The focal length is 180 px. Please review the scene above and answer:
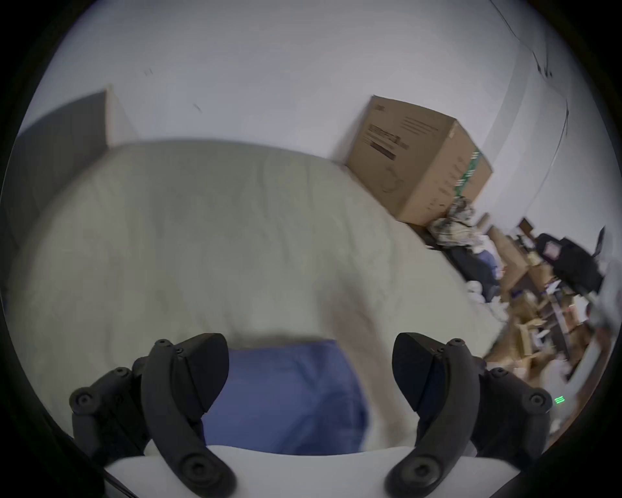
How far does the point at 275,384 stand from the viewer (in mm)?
190

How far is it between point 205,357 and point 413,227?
0.853 m

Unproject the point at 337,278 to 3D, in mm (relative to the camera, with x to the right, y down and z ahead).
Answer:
(53, 59, 372)

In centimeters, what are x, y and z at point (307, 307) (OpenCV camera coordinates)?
(-0.6, 9.9, 30.4)

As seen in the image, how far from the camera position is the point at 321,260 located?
0.396 m

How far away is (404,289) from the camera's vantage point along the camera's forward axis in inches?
16.51

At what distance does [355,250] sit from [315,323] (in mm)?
237

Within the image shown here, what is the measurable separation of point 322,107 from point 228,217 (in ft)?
2.850

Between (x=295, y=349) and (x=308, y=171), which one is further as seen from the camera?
(x=308, y=171)

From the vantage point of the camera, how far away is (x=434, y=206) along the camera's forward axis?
711 mm

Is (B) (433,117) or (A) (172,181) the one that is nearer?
(A) (172,181)

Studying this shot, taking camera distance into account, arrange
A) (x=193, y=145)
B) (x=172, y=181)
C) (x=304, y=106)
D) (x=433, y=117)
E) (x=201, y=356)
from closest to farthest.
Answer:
1. (x=201, y=356)
2. (x=172, y=181)
3. (x=433, y=117)
4. (x=193, y=145)
5. (x=304, y=106)

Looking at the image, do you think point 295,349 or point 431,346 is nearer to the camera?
point 431,346

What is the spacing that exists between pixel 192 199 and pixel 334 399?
51.2cm

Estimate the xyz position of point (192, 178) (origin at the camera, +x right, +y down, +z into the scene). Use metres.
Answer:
(-0.365, -0.219, 0.462)

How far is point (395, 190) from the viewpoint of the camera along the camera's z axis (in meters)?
0.729

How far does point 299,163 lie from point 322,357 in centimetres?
80.8

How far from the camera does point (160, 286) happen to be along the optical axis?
0.757ft

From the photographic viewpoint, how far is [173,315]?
21.1cm

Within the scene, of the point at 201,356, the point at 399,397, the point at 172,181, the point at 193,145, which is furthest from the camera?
the point at 193,145

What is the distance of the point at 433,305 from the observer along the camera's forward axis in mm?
412

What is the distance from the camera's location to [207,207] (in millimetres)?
394

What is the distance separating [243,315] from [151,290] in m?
0.163
